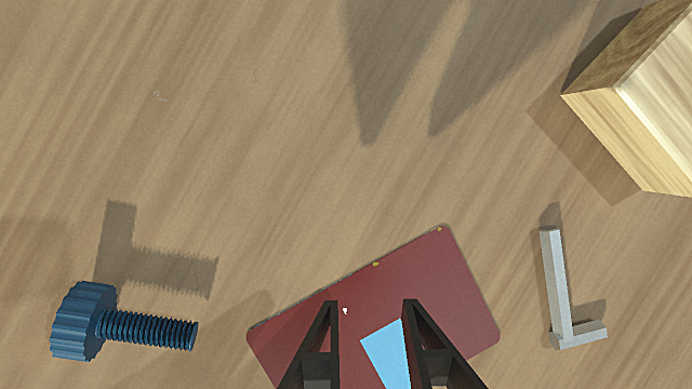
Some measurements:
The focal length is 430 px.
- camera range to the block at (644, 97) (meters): 0.14
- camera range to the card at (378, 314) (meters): 0.16
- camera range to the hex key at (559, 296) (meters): 0.17
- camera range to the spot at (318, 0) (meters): 0.15
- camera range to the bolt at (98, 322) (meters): 0.13
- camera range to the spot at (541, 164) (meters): 0.17
